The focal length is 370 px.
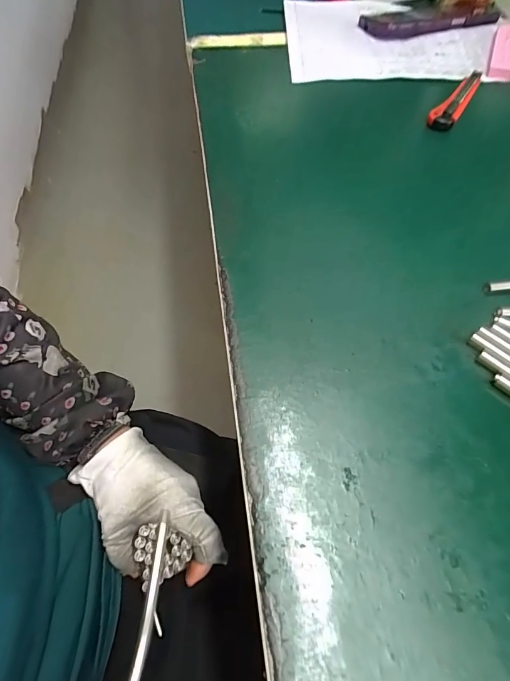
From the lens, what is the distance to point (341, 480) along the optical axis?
188 millimetres

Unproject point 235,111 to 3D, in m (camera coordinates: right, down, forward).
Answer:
(-0.027, -0.319, 0.513)

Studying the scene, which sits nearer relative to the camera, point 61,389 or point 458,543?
point 458,543

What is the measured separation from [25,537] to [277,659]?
16.9 cm

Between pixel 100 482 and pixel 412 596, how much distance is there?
219 millimetres

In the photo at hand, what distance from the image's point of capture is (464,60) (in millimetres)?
454

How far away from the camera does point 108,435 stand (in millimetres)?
283

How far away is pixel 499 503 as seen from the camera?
18.3 cm

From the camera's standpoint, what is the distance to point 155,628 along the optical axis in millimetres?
289

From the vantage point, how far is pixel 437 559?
170mm

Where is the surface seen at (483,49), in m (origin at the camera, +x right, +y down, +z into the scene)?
(0.286, -0.363, 0.459)

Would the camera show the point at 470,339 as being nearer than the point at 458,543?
No

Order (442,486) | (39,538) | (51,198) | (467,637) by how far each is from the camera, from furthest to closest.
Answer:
(51,198)
(39,538)
(442,486)
(467,637)

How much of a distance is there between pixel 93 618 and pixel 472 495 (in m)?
0.26

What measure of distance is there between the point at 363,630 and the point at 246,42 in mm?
623

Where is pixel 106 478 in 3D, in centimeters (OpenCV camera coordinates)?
(-11.1, 10.3, 27.5)

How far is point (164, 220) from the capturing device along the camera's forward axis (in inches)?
86.01

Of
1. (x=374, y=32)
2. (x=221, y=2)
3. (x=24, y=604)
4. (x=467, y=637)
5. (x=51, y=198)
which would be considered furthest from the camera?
(x=51, y=198)

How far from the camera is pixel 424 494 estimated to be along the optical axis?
0.19m

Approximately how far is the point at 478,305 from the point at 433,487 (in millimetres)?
130

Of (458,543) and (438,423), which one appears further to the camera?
(438,423)

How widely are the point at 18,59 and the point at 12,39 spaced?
0.15 meters

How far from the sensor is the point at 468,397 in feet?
0.70
